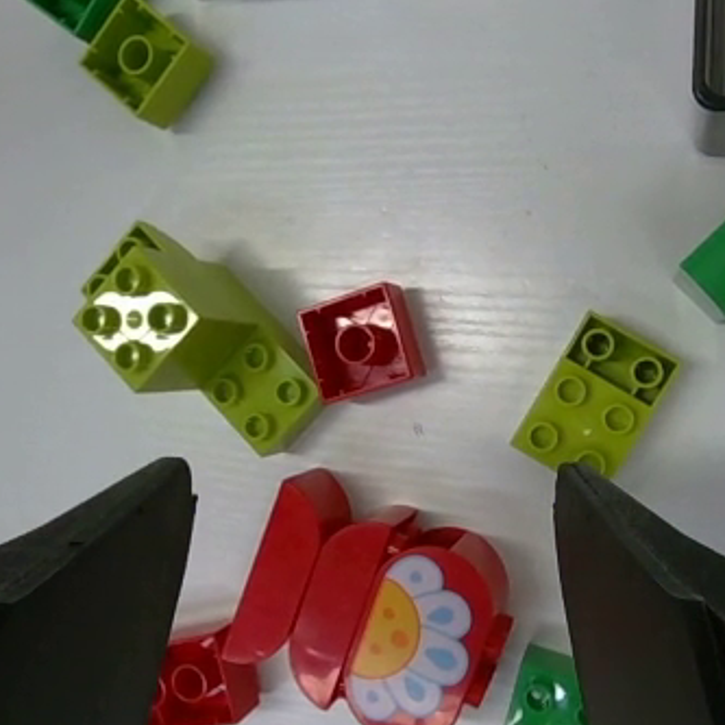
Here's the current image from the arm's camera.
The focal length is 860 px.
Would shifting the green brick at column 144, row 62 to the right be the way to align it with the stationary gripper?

yes

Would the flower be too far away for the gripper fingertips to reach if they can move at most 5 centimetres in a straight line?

yes

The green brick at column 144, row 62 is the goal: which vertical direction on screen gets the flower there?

up

